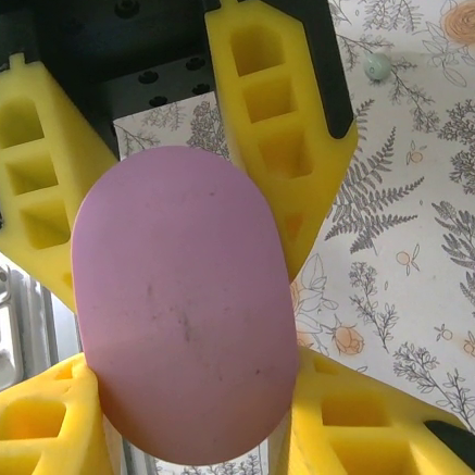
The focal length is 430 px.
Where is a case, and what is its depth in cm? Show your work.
Pixel: (178, 301)
Edge pixels: (80, 323), (289, 288)
Size in the image = sqrt((289 - 80)^2 + (323 - 288)^2) = 212 px
Real size ≈ 3.9 cm
Depth = focal length * real size / size in the image = 430 * 3.9 / 212 = 7.9 cm
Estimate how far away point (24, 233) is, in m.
0.10
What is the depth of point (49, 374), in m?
0.08
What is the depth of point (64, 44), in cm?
11.7
